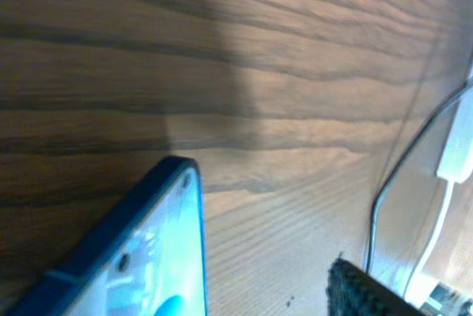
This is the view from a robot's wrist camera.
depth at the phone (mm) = 65
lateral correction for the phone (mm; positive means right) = -20
